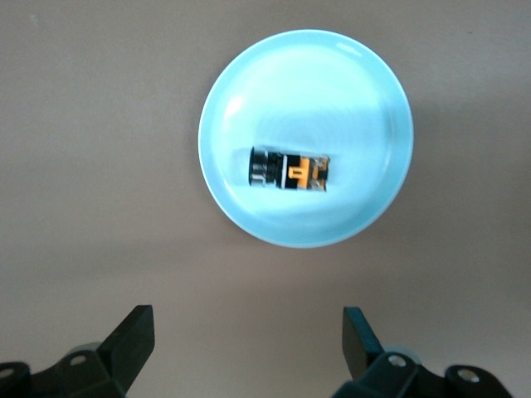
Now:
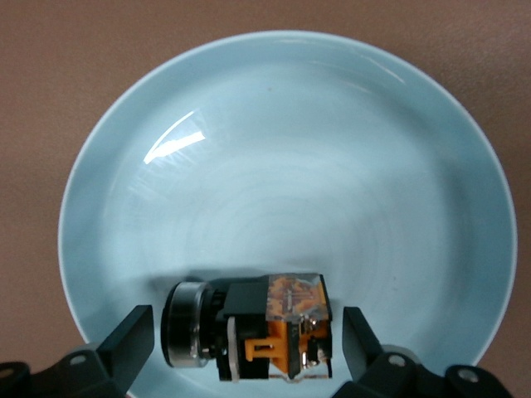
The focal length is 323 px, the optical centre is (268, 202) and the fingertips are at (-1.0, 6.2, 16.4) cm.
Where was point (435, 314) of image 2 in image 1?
[375, 182]
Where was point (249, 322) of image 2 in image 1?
[292, 159]
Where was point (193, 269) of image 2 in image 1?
[259, 145]
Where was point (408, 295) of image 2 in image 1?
[364, 171]
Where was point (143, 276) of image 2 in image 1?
[232, 149]
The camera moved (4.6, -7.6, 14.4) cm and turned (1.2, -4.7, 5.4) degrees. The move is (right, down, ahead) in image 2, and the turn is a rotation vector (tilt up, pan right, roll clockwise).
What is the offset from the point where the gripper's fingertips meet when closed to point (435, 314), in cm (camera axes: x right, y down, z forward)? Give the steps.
In image 1: (375, 182)
Lens distortion: small
Without the rotation = (375, 182) rotated by (-1.2, 4.7, -5.4) degrees = (403, 177)
Shift in y = 177 - 314 = -137 px
Pixels from centre = 177 - 202 = -25 px
Depth = (focal length · move down - pixels from centre · move ahead) / shift = (323 · (-7.6) - (-25) · 14.4) / (-137) = (-2454.8 - (-360)) / (-137) = -2094.8 / (-137) = 15.3 cm
Right of the camera = (x - centre x) · depth / focal length = (435 - 268) · 15.3 / 323 = 7.9 cm
Down from the camera = (y - centre y) · depth / focal length = (314 - 202) · 15.3 / 323 = 5.3 cm
From the fingertips = (right, down, depth) - fingertips = (7.9, 5.3, 15.3) - (-1.0, 6.2, 16.4) = (8.9, -0.9, -1.1) cm
If I closed now, would that point be between the fingertips? no
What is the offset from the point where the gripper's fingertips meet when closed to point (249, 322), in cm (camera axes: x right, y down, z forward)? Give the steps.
In image 1: (292, 159)
Lens distortion: small
Without the rotation = (292, 159) rotated by (-1.2, 4.7, -5.4) degrees = (315, 162)
Shift in y = 162 - 322 = -160 px
Pixels from centre = 162 - 202 = -40 px
Depth = (focal length · move down - pixels from centre · move ahead) / shift = (323 · (-7.6) - (-40) · 14.4) / (-160) = (-2454.8 - (-576)) / (-160) = -1878.8 / (-160) = 11.7 cm
Right of the camera = (x - centre x) · depth / focal length = (249 - 268) · 11.7 / 323 = -0.7 cm
Down from the camera = (y - centre y) · depth / focal length = (322 - 202) · 11.7 / 323 = 4.3 cm
From the fingertips = (right, down, depth) - fingertips = (-0.7, 4.3, 11.7) - (-1.0, 6.2, 16.4) = (0.3, -1.9, -4.7) cm
If I closed now, would that point be between the fingertips? no
